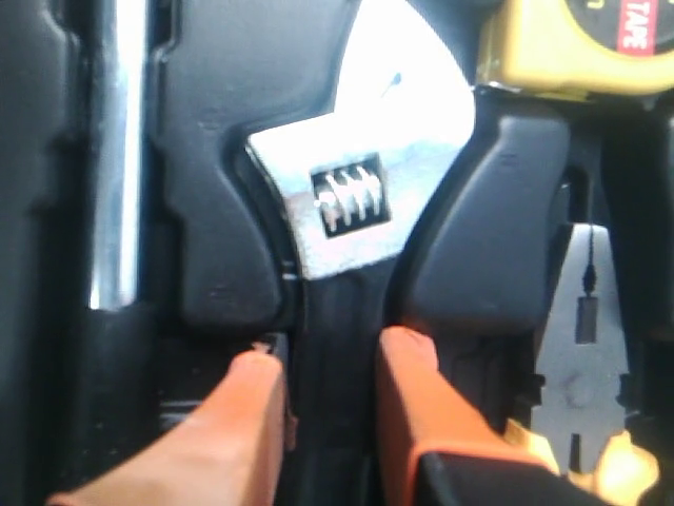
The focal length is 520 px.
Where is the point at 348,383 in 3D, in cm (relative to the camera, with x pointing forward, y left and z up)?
(11.2, -0.3, -3.3)

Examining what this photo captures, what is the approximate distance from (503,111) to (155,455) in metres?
0.094

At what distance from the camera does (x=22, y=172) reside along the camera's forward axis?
0.098m

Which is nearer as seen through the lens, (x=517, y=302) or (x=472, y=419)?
(x=472, y=419)

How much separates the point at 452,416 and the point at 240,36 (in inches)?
3.12

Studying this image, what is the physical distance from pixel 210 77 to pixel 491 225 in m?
0.066

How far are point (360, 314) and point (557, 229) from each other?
0.054 meters

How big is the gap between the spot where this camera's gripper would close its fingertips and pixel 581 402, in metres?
0.060

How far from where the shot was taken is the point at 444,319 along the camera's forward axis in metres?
0.112

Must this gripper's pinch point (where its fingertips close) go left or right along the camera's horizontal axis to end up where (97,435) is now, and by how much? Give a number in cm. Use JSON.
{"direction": "left", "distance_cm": 4.6}

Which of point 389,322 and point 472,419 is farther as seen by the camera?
point 389,322

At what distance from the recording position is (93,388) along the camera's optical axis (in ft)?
0.334

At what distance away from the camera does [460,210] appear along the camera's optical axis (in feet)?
0.364

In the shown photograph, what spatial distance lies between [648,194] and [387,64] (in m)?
0.067

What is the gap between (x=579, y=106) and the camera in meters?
0.125

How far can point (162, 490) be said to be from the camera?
0.199 ft

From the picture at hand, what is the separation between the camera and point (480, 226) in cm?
11.2

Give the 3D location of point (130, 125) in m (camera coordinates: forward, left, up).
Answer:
(0.101, 0.040, 0.020)

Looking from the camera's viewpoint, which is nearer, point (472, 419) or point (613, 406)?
point (472, 419)

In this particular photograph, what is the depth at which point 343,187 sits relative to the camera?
10.7 centimetres

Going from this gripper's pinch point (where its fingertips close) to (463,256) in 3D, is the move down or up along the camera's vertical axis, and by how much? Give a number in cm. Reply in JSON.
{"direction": "up", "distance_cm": 2.6}

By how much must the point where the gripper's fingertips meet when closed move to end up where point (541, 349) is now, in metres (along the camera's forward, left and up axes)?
(0.003, -0.049, 0.004)

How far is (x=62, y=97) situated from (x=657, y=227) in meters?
0.127

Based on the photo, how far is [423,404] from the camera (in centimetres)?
8.6

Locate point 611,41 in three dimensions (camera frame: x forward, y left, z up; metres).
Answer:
(0.108, -0.057, 0.039)
